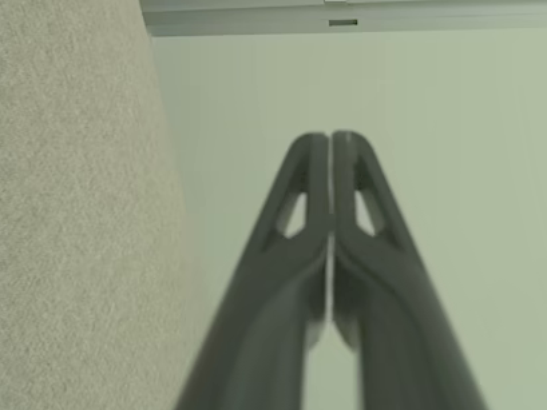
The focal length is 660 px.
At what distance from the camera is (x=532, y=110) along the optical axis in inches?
31.71

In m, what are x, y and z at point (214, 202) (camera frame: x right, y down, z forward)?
(-0.083, -0.005, 0.964)

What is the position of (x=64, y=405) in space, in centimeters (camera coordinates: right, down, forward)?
(-9.4, 9.1, 31.6)

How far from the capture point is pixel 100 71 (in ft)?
1.125

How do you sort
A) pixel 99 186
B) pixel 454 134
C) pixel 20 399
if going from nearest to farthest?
1. pixel 20 399
2. pixel 99 186
3. pixel 454 134

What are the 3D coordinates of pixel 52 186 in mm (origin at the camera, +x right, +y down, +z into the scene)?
(-97, -9, 295)

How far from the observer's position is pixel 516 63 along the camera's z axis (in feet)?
2.509

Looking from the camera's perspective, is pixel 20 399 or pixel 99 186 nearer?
pixel 20 399

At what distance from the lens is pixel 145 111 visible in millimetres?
418

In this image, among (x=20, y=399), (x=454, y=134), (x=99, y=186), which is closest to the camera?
(x=20, y=399)

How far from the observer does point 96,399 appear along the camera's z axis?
13.80 inches

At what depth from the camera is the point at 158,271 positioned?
0.447 meters

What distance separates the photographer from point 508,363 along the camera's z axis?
1146mm

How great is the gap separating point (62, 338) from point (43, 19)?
14.4cm

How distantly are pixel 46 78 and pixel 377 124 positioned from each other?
2.008 ft

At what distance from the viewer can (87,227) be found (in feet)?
1.092

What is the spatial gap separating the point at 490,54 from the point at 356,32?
0.165m

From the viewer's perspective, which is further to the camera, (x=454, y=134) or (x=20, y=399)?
(x=454, y=134)

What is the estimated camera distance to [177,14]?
769 mm

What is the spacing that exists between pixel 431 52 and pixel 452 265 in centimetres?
37.1

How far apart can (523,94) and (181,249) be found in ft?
1.672

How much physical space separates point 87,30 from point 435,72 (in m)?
0.554
